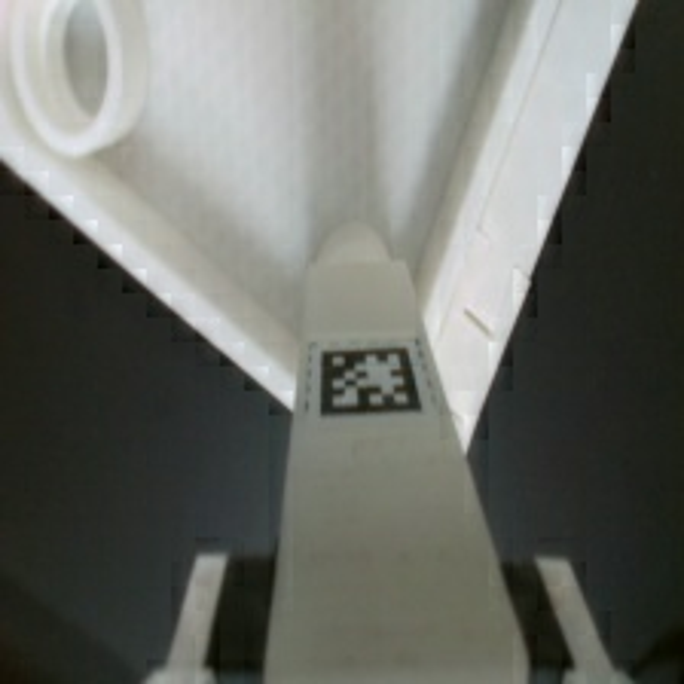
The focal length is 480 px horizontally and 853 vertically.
Please determine how far apart the spot at pixel column 132, row 551 and the spot at pixel column 221, row 172 are. I need it in centimetres. -> Roughly 10.1 cm in a straight line.
How far does the spot at pixel column 184, row 297 lie from the point of view of this shot, in centimetres? -> I'd estimate 16.1 cm.
Is the spot at pixel column 661, row 267 more distant from the camera than 10 cm? -> yes
